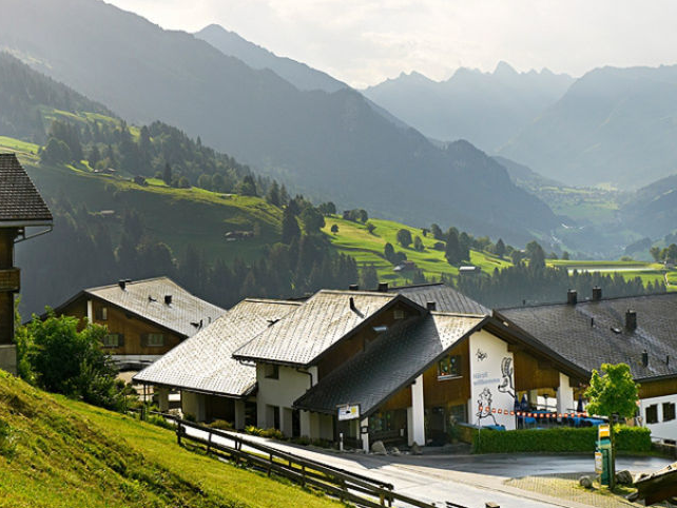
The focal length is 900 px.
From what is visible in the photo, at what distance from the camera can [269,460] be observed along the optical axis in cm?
2625

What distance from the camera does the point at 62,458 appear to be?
16291 millimetres

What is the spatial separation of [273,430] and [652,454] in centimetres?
1883

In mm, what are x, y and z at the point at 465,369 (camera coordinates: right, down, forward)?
(6919, 6290, 48921)

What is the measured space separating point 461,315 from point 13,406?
1374 inches

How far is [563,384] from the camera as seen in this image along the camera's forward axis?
53272 mm

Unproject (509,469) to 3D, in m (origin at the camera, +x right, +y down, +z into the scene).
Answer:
(7.40, 9.32, 38.76)

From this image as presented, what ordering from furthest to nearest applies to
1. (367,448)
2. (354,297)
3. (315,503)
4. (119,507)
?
1. (354,297)
2. (367,448)
3. (315,503)
4. (119,507)

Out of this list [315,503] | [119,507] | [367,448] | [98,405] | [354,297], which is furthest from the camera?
[354,297]

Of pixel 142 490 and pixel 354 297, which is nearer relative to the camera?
pixel 142 490

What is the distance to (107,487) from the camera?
52.1ft

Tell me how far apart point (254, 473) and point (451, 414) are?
24.9 meters

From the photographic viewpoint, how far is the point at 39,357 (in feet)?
118

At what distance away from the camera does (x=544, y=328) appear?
224 ft

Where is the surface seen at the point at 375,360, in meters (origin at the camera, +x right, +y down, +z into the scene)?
(2.04, 5.83, 48.90)

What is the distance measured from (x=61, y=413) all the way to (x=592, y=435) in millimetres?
32143

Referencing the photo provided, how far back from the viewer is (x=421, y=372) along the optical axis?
45958mm

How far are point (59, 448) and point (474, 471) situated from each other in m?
24.8

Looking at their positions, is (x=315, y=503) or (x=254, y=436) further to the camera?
(x=254, y=436)

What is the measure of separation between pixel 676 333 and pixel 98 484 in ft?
210

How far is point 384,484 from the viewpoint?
82.5ft

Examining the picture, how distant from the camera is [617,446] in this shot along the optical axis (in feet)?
144

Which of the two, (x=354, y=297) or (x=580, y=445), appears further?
(x=354, y=297)
